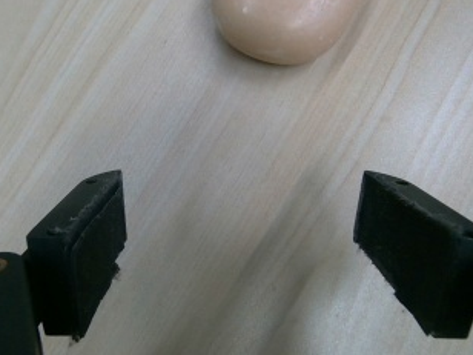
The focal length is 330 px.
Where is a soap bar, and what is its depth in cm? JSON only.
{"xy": [286, 22], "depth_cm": 11.6}
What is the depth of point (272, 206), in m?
0.130
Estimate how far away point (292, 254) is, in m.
0.127
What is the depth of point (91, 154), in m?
0.139
